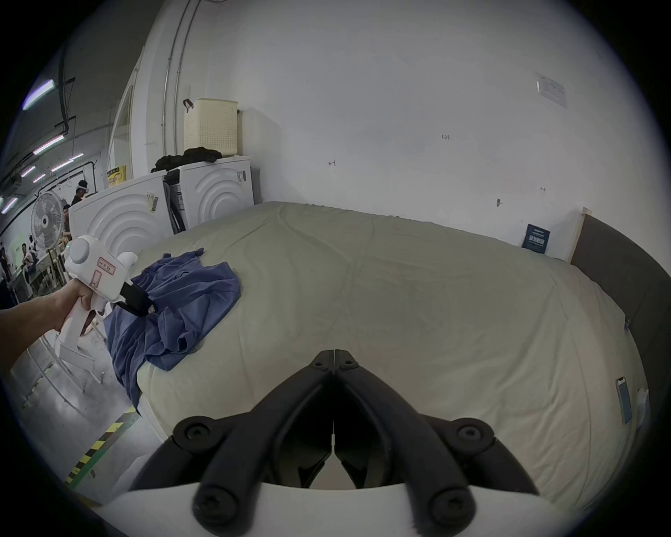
Relative to the camera, the surface at x=218, y=399 sits at a depth of 19.9 centimeters.
Relative to the camera, the surface at x=288, y=120 sits at a depth of 106.2 centimeters.
Relative to the camera, the surface at x=186, y=181 sits at a depth of 80.2 centimeters.
Relative to the camera, the surface at x=350, y=265 sits at a depth of 50.1 centimeters.
Relative to the camera, the surface at x=388, y=185 sits at a depth of 101.8 centimeters.
Relative to the camera, the surface at x=300, y=377 sits at a depth of 8.0 centimeters.
